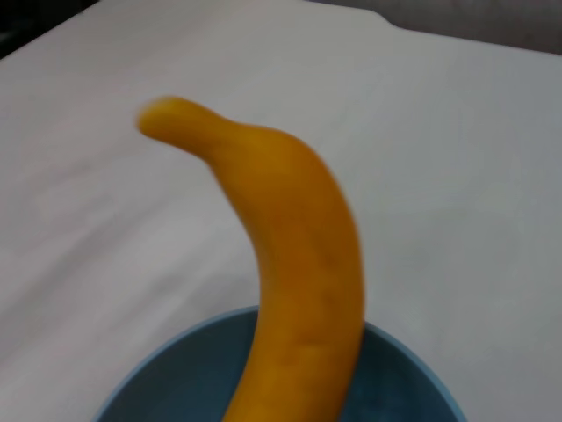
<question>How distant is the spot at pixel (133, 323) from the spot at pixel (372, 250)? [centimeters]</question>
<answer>~15.1 cm</answer>
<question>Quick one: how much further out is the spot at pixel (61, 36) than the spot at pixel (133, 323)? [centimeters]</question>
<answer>~35.6 cm</answer>
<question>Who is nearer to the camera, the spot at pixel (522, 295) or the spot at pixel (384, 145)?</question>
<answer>the spot at pixel (522, 295)</answer>
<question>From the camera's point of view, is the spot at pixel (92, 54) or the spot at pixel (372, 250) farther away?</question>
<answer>the spot at pixel (92, 54)</answer>
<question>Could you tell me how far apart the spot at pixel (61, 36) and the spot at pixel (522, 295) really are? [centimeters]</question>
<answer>~62.5 cm</answer>
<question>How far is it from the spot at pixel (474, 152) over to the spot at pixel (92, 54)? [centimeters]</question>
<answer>~45.4 cm</answer>
